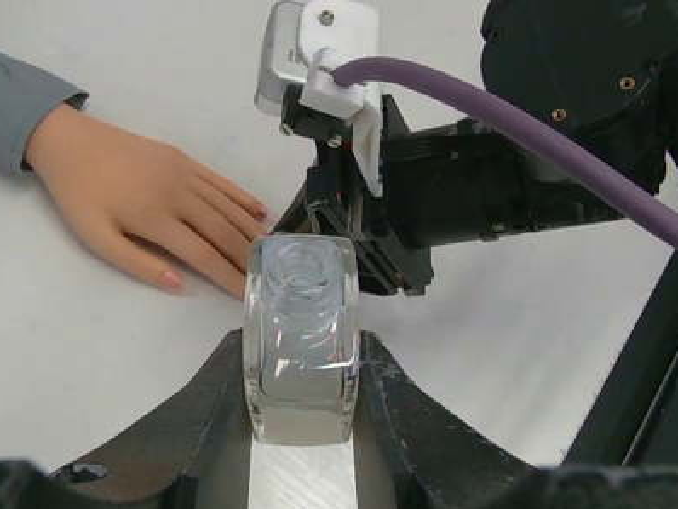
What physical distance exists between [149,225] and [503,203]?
21.6 centimetres

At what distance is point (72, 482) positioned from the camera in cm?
6.8

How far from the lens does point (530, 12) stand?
0.749 ft

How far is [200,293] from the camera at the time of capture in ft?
1.38

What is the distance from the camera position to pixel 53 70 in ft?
1.57

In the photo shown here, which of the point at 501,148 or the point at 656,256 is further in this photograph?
the point at 656,256

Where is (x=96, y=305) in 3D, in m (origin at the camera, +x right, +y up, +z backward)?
(-0.150, -0.032, -0.406)

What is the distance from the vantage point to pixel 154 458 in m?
0.08

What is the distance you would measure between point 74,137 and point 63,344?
128 mm

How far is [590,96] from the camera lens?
0.21m

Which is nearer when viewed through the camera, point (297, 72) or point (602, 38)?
point (602, 38)

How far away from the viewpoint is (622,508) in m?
0.03

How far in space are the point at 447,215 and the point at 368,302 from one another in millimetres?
144

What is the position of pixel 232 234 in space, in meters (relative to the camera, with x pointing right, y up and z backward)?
(-0.067, 0.013, -0.420)

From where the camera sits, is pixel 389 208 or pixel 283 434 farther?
pixel 389 208

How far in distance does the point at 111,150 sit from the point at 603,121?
30.2 centimetres

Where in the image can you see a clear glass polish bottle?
(304,336)

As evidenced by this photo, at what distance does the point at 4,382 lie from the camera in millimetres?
378
